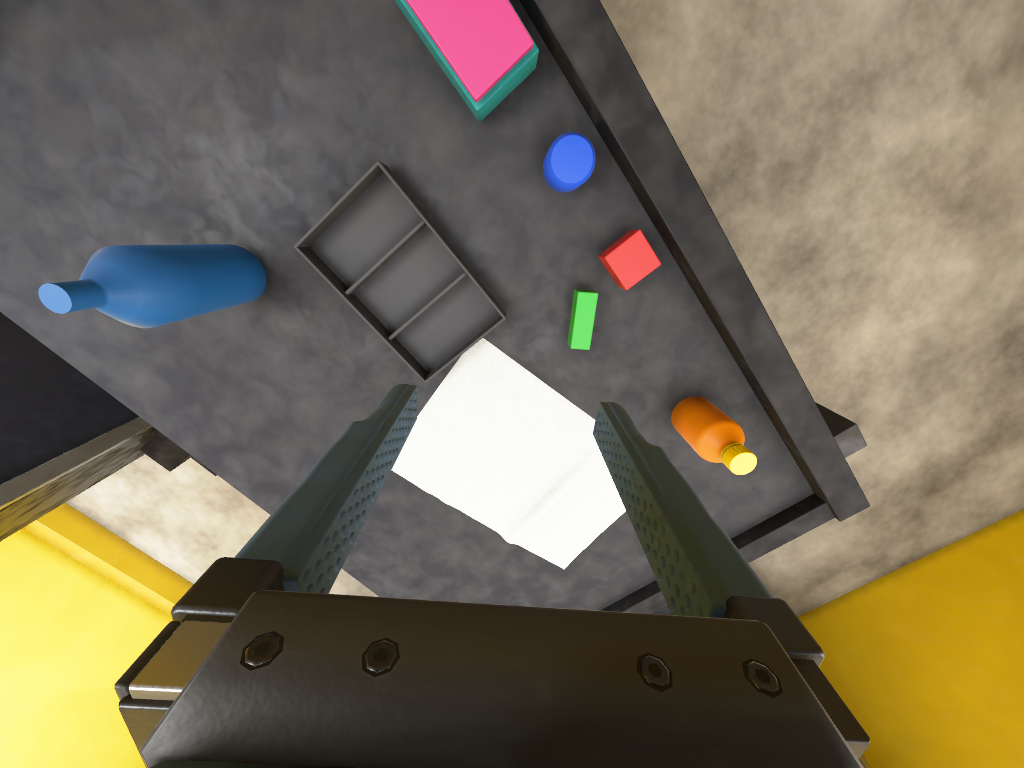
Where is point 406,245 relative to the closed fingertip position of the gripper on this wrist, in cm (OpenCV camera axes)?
(-12.7, -18.2, 28.6)

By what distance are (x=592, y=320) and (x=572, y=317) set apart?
0.027 meters

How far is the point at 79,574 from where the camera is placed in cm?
141.0

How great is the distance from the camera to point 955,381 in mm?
1337

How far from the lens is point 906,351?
1.291 m

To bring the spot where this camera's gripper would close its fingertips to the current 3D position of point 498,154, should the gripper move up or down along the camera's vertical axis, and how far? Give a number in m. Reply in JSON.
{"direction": "up", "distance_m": 0.276}

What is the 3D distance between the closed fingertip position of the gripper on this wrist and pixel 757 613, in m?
0.113

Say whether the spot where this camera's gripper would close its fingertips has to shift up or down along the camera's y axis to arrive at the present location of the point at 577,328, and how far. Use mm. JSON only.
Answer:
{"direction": "up", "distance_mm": 83}

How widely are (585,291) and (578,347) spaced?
7.1cm

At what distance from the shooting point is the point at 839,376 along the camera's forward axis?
132.0cm

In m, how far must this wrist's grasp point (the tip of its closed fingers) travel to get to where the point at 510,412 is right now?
0.379

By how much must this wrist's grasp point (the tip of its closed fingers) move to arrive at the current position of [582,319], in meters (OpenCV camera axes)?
(0.092, -0.094, 0.302)

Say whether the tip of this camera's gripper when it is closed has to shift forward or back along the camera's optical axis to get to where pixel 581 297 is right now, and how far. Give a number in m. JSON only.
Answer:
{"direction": "forward", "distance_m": 0.292}

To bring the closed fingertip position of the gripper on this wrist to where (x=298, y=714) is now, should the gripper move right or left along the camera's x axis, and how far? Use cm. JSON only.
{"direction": "left", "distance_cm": 2.2}

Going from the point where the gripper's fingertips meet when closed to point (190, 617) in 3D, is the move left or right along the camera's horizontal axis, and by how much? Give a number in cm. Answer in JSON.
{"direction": "left", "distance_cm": 4.9}

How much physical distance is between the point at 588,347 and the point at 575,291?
7.4 cm

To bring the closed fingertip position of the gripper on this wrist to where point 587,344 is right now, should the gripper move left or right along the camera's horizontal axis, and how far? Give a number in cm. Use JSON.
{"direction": "right", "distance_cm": 10.0}

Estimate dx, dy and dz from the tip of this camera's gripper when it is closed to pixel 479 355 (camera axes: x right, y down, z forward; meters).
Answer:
(-0.043, -0.051, 0.345)

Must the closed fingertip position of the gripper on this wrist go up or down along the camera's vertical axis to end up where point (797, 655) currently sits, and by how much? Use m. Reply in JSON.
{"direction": "down", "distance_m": 0.036}

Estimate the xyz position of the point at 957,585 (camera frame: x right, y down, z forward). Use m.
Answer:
(1.832, 0.828, 1.520)
